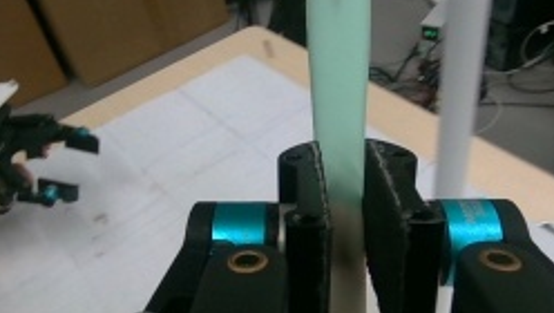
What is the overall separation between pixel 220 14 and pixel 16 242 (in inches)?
74.87

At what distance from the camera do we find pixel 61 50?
6.865ft

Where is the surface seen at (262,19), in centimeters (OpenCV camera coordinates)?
(-6.9, -67.4, 240.1)

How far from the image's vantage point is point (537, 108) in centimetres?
166.6

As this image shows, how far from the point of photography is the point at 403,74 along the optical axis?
1.865m

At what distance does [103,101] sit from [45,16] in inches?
51.79

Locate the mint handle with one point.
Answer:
(338, 32)

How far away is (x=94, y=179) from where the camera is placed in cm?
64.4

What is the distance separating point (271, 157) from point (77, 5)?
1.567 metres

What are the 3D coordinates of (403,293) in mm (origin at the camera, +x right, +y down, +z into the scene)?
(21, 23, 80)

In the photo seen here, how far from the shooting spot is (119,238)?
560 mm

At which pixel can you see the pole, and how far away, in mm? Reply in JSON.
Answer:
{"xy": [467, 41], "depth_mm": 184}

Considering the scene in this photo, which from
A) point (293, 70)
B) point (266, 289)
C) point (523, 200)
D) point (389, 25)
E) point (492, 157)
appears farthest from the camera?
point (389, 25)

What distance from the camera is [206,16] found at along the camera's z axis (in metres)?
2.272

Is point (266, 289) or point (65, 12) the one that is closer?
point (266, 289)

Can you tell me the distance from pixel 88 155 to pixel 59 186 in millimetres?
200

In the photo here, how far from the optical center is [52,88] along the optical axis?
2.065 m

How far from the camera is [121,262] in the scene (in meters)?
0.533

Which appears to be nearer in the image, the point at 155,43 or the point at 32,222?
the point at 32,222
